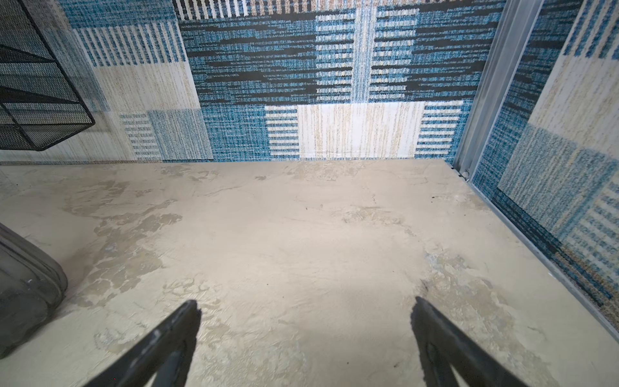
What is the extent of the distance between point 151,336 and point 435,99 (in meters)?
0.508

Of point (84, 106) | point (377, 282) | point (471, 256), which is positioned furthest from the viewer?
point (84, 106)

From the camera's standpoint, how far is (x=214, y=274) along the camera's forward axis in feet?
0.830

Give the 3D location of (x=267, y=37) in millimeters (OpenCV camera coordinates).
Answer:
(-71, -263, 397)

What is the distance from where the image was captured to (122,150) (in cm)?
53.3

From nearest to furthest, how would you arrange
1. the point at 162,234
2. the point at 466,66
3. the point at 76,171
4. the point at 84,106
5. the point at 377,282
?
the point at 377,282 < the point at 162,234 < the point at 466,66 < the point at 84,106 < the point at 76,171

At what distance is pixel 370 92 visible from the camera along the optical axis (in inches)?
16.83

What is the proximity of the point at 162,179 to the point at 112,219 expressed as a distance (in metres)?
0.115

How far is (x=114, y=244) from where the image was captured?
0.982 ft

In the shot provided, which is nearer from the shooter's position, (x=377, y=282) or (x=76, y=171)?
(x=377, y=282)

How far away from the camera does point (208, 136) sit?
19.70 inches

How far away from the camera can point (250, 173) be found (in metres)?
0.442

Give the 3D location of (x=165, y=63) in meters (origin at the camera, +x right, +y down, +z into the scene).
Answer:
(-0.280, -0.239, 0.433)

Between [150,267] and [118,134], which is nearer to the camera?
[150,267]

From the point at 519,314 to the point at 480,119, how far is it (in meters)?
0.331

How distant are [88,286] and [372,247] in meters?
0.336

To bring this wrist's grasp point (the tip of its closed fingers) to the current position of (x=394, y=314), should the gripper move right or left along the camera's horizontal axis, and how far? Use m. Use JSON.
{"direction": "right", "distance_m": 0.085}

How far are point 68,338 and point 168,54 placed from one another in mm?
442

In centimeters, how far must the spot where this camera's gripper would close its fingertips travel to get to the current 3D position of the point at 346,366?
12.2

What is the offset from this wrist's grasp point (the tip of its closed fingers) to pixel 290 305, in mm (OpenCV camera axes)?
(-15, 57, 125)

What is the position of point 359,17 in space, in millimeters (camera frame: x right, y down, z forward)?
(92, -278, 371)

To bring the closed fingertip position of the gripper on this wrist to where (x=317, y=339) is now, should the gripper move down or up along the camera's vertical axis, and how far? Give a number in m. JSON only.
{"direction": "down", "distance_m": 0.073}

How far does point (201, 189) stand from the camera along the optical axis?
402 millimetres

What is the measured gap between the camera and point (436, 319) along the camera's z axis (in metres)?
0.079

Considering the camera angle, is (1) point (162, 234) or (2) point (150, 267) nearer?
(2) point (150, 267)

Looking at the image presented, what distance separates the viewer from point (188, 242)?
0.296m

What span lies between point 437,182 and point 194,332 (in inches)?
16.21
